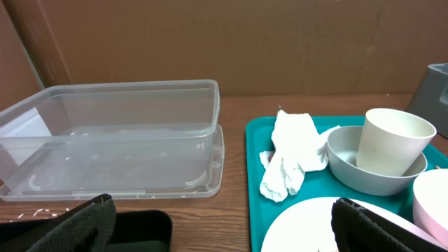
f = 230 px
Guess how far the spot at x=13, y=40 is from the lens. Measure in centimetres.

57.4

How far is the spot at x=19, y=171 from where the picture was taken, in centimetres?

30.6

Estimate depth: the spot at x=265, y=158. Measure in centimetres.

36.8

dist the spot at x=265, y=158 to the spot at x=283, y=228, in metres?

0.140

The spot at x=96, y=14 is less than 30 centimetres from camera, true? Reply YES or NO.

NO.

